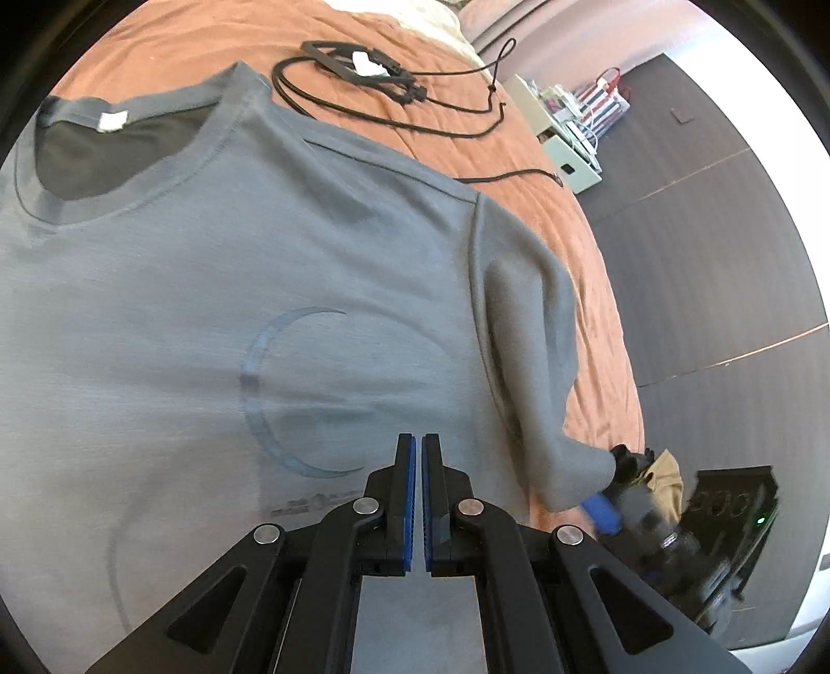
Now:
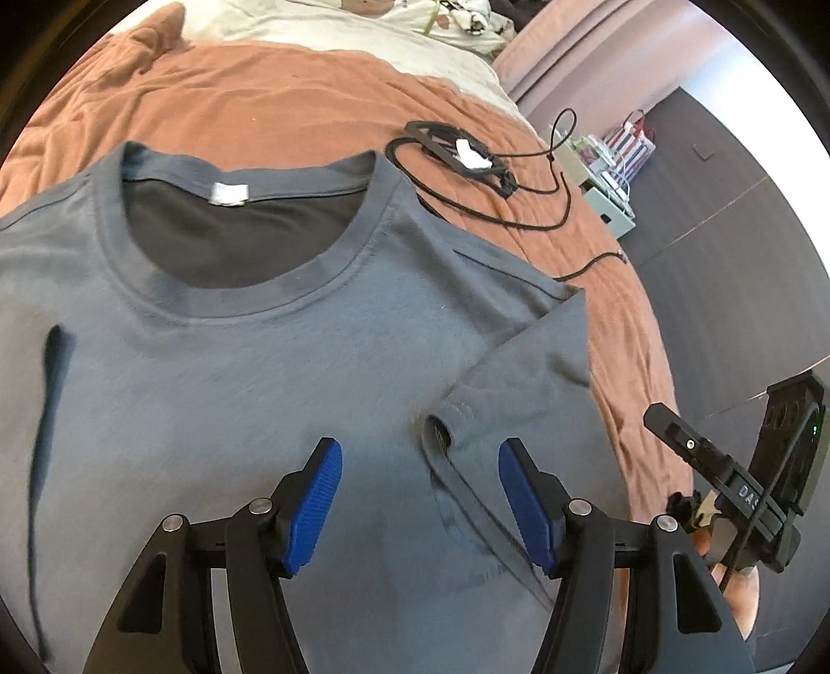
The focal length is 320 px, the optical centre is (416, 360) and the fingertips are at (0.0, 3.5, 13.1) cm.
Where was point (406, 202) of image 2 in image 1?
[256, 100]
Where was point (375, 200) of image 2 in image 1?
[228, 101]
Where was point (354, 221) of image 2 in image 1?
[206, 123]
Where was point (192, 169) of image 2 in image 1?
[88, 107]
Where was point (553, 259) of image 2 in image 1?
[453, 162]
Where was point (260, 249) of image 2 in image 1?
[123, 161]
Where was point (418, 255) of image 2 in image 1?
[263, 146]
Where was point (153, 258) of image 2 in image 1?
[43, 182]
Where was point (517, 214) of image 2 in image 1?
[414, 118]
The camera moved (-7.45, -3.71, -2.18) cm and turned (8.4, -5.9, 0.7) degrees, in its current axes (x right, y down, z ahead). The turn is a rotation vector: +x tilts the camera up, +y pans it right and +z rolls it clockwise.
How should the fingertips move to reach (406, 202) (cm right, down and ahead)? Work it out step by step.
In image 1: (256, 100)
Lens distortion: too large to triangulate
Depth by eye ≈ 17.9 cm
Right of the camera ≈ -0.6 cm
Down from the camera ≈ -9.7 cm
From the fingertips = (right, down, depth) − fingertips = (-0.6, -9.7, 17.9) − (0.0, 3.5, 13.1) = (-0.6, -13.2, 4.8) cm
Between the fingers? no
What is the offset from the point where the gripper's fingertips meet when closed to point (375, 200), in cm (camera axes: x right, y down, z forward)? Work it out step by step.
In image 1: (228, 101)
Lens distortion: too large to triangulate
Depth by eye ≈ 17.2 cm
Right of the camera ≈ -2.4 cm
Down from the camera ≈ -9.5 cm
From the fingertips = (right, down, depth) − fingertips = (-2.4, -9.5, 17.2) − (0.0, 3.5, 13.1) = (-2.4, -13.0, 4.1) cm
Between the fingers? no
